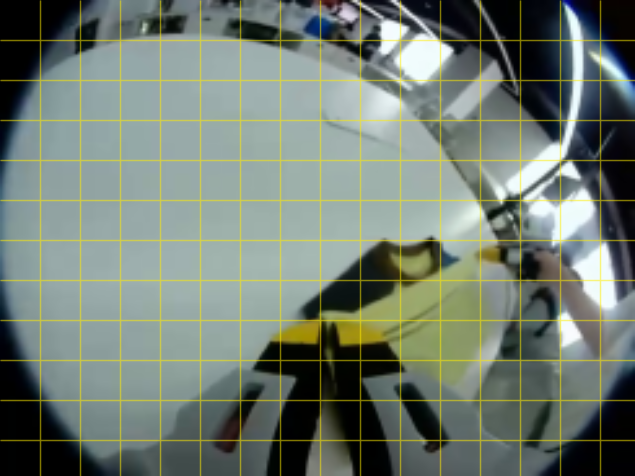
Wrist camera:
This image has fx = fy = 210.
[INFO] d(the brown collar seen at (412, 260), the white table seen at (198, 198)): 10.6 in
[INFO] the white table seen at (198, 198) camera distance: 6.8 in
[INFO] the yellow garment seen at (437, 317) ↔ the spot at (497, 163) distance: 189.0 in
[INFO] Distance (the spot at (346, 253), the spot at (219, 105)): 11.4 in
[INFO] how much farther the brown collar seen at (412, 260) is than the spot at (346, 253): 1.7 in
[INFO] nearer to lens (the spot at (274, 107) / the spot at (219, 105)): The spot at (219, 105)
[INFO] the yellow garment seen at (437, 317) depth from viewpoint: 9.3 in
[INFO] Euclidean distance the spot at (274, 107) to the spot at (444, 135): 141.1 in
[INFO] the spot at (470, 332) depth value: 10.4 in
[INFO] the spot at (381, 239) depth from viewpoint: 10.7 in
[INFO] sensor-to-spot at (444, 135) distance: 112.7 in
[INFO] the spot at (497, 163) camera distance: 124.0 in
